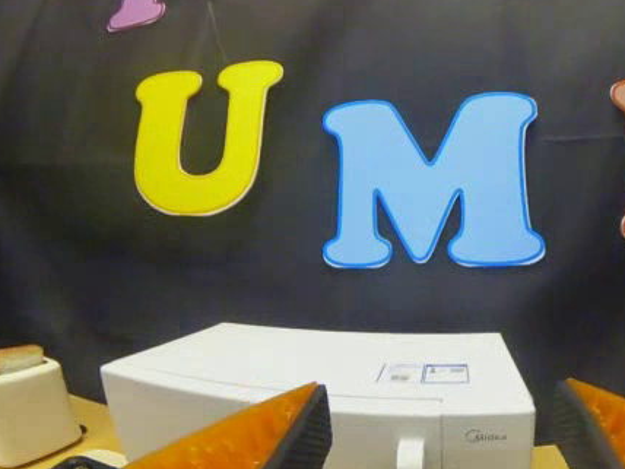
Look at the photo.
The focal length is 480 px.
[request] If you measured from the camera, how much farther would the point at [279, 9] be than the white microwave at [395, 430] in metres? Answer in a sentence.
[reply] Along the optical axis, the point at [279, 9] is offset behind the white microwave at [395, 430] by 0.496m.
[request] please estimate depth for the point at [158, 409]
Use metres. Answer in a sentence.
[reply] The depth of the point at [158, 409] is 0.395m.
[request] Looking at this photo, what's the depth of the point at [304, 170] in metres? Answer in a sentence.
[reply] Looking through the camera, the point at [304, 170] is about 0.779m away.
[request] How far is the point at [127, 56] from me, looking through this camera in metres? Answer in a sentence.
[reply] The z-distance from the camera to the point at [127, 56] is 0.922m.
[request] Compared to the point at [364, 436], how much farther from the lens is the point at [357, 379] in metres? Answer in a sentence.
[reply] Measured from the camera, the point at [357, 379] sits behind the point at [364, 436] by 0.072m.
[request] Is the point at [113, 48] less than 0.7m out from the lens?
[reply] No
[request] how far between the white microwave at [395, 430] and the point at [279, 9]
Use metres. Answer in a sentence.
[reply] A string stretched from the white microwave at [395, 430] to the point at [279, 9] would measure 0.833m.
